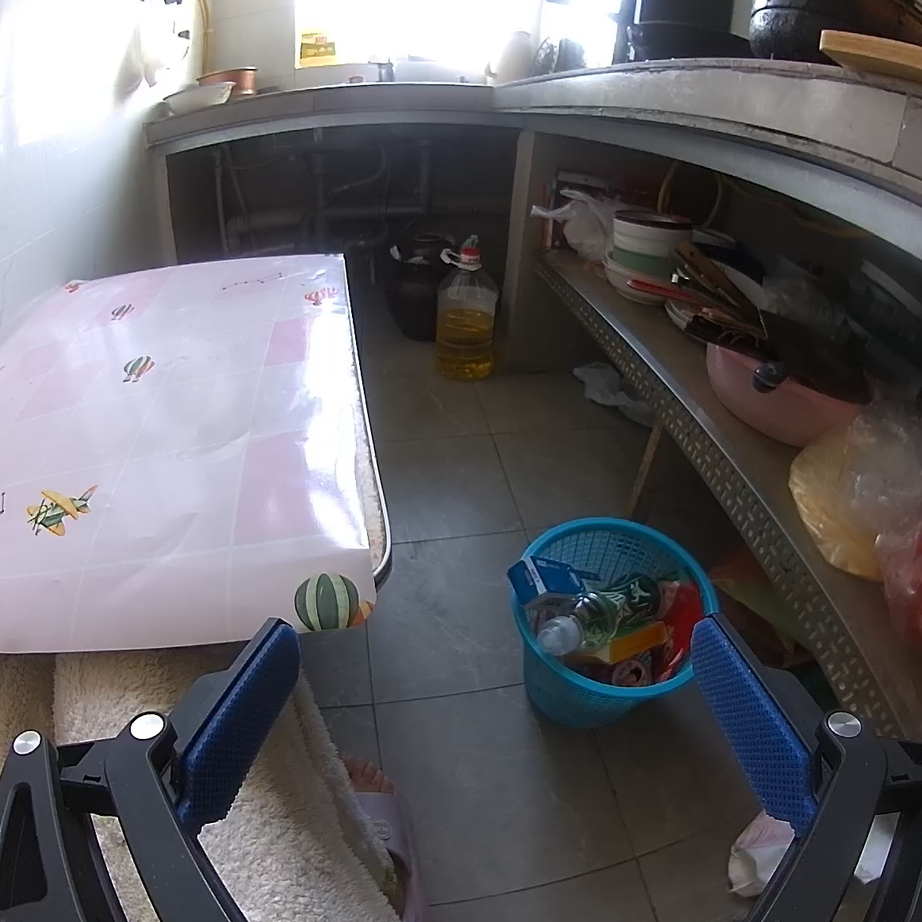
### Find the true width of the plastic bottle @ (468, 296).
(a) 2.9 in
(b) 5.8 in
(b) 5.8 in

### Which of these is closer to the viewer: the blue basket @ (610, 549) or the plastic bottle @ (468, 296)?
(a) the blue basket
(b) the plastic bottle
(a) the blue basket

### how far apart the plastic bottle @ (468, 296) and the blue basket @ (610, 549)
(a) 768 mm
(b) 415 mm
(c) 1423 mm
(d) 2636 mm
(a) 768 mm

